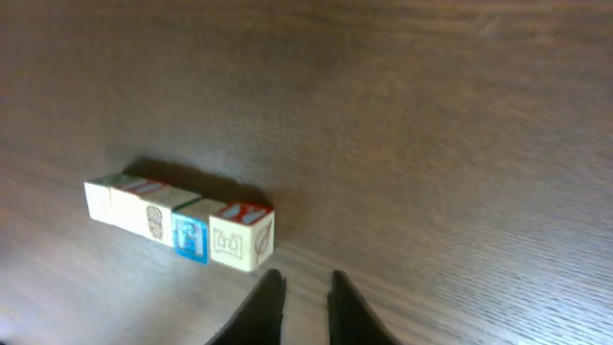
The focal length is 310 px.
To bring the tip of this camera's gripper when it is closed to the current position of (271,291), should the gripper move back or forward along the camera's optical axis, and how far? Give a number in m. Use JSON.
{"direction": "back", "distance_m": 0.019}

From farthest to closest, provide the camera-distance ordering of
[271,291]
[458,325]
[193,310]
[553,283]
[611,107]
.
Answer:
[193,310] → [458,325] → [553,283] → [611,107] → [271,291]

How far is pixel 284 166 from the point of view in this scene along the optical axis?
7.54 inches

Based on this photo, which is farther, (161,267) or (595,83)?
(161,267)

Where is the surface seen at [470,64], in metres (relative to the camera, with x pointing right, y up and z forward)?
(0.075, 0.048, 0.138)

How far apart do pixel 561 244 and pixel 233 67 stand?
0.194m

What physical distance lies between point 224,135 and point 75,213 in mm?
214

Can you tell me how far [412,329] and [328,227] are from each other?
2.99 inches

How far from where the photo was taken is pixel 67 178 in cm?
30.0

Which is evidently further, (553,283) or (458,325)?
(458,325)

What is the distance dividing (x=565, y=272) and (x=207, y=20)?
233 millimetres

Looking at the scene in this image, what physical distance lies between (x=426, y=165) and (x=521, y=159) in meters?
0.040

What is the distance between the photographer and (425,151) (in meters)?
0.155

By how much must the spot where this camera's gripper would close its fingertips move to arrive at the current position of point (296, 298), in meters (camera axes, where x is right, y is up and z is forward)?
(-0.005, -0.052, 0.117)

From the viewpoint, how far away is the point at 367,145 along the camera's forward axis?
0.546ft

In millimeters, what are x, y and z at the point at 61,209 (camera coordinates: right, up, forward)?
(-249, -39, 317)

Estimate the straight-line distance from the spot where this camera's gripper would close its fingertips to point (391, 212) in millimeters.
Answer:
90

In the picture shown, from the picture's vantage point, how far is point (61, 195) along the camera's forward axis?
0.311 metres

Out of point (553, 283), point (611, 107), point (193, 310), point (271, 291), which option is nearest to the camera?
point (271, 291)

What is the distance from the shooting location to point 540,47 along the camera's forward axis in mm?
127

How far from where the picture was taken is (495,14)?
0.428ft

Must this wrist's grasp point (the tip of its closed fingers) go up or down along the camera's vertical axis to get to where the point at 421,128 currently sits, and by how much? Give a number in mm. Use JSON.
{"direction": "up", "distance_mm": 56}

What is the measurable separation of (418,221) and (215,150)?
5.34 inches

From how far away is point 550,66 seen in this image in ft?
0.416

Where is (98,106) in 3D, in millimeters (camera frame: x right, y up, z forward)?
(-170, 54, 255)

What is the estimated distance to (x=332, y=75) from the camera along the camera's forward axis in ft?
0.544

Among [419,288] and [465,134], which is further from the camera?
[419,288]
